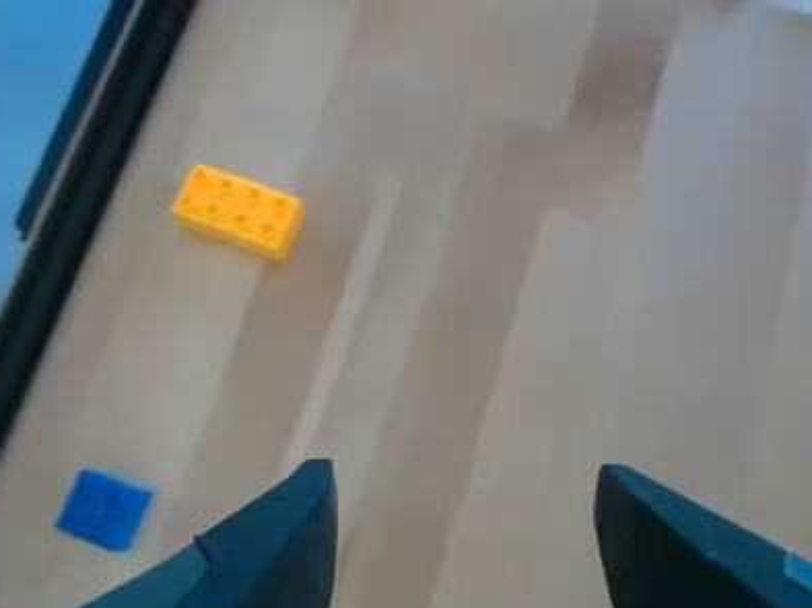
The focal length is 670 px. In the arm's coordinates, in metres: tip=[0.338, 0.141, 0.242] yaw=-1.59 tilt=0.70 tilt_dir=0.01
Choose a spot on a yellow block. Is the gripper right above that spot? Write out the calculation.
Yellow block: pixel (250, 215)
Spot straight below the gripper: (446, 582)
Offset right in the picture ≈ -0.105 m
Offset up in the picture ≈ 0.191 m
Picture right, in the arm's axes = (cos(yaw), sin(yaw)) = (cos(-1.59), sin(-1.59)) = (-0.019, -1.000)
Picture up, in the arm's axes = (-sin(yaw), cos(yaw)) = (1.000, -0.019)
Move = offset right · picture right + offset up · picture up = -0.105 · (-0.019, -1.000) + 0.191 · (1.000, -0.019) = (0.193, 0.101) m
Target = tip + move = (0.338, 0.141) + (0.193, 0.101) = (0.531, 0.242) m
Length of the move = √(0.193² + 0.101²) = 0.218 m
Lined up (within 0.02 m)? 0.218 ≥ 0.02, so no
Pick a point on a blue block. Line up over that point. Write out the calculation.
Blue block: pixel (104, 512)
Spot straight below the gripper: (446, 582)
Offset right in the picture ≈ -0.170 m
Offset up in the picture ≈ 0.033 m
Picture right, in the arm's axes = (cos(yaw), sin(yaw)) = (cos(-1.59), sin(-1.59)) = (-0.019, -1.000)
Picture up, in the arm's axes = (-sin(yaw), cos(yaw)) = (1.000, -0.019)
Move = offset right · picture right + offset up · picture up = -0.170 · (-0.019, -1.000) + 0.033 · (1.000, -0.019) = (0.036, 0.169) m
Target = tip + move = (0.338, 0.141) + (0.036, 0.169) = (0.374, 0.310) m
Length of the move = √(0.036² + 0.169²) = 0.173 m
Already lined up (within 0.02 m)? 0.173 ≥ 0.02, so no
